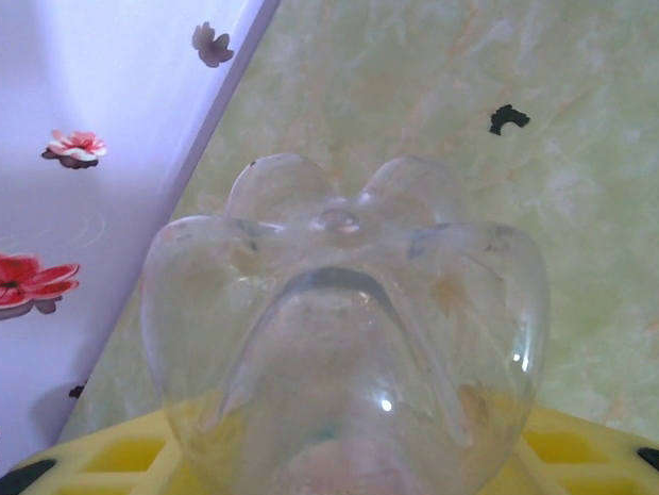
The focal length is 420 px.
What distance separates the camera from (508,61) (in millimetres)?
235

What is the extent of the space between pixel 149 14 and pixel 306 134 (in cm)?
15.0

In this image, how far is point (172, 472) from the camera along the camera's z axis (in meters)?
0.062

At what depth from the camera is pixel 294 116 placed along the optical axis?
0.331 metres

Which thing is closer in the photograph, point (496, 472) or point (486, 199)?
point (496, 472)

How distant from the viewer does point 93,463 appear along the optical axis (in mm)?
64

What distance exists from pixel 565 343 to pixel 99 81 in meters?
0.373

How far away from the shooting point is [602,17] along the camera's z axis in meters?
0.208

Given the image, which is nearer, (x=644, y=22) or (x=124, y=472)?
(x=124, y=472)

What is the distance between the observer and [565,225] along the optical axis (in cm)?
21.6

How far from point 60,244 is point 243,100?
8.91 inches

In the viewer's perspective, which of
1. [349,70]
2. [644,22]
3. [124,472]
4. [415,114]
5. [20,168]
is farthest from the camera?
[20,168]

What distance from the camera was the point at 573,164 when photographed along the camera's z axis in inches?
8.43

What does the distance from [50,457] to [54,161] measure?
35.2 cm

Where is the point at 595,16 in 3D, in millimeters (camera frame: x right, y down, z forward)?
(138, -119, 210)

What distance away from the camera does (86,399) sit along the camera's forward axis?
53.2cm

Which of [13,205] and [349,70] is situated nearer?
[349,70]

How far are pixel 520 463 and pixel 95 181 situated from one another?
0.412 m

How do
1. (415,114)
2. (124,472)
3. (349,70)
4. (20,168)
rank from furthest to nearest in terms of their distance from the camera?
(20,168), (349,70), (415,114), (124,472)

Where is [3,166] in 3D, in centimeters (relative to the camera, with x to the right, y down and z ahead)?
(-25.6, -6.3, 32.6)

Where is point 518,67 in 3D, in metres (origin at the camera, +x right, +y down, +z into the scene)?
(0.107, -0.102, 0.232)

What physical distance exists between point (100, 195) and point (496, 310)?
1.210 feet

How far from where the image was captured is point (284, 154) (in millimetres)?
335
